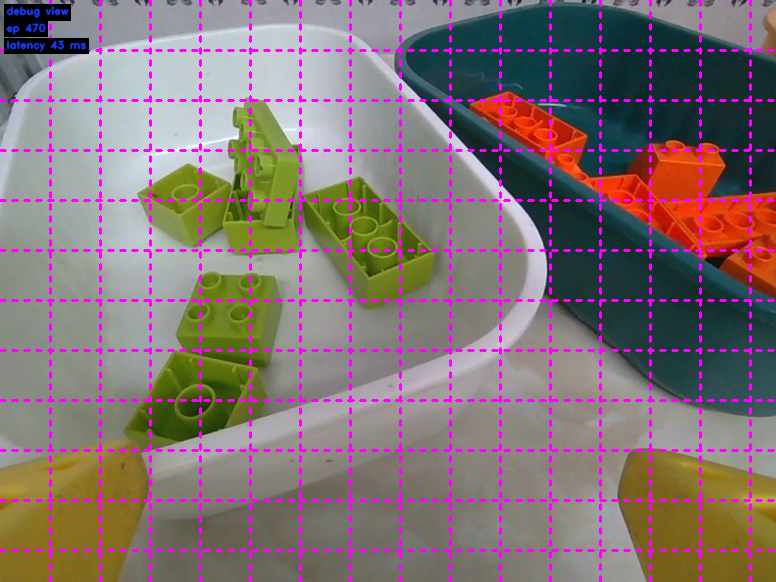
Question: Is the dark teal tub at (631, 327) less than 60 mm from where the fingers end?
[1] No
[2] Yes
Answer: [1]

